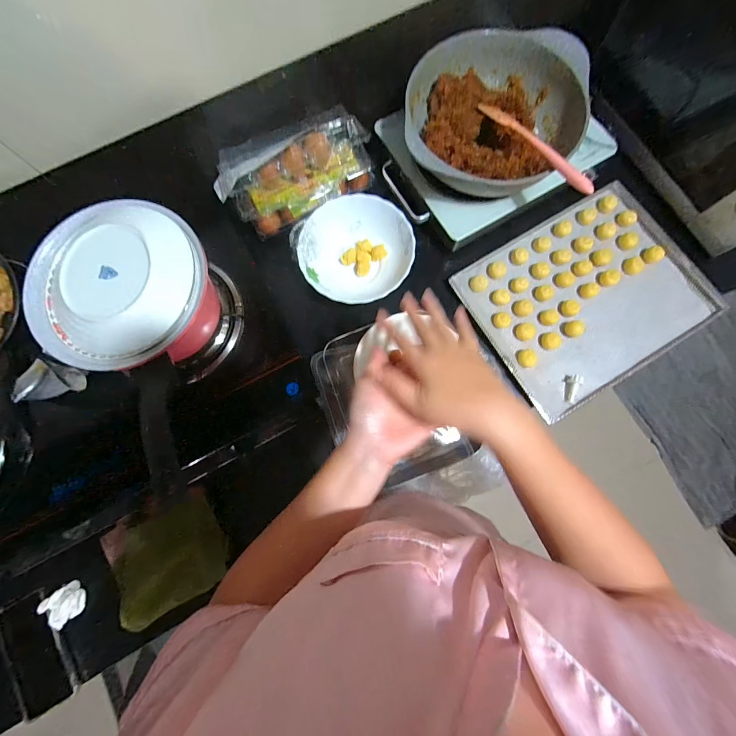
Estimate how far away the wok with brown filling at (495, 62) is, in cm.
56.3
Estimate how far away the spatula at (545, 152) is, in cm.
51.5
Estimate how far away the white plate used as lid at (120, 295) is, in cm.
36.9
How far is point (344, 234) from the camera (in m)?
0.556
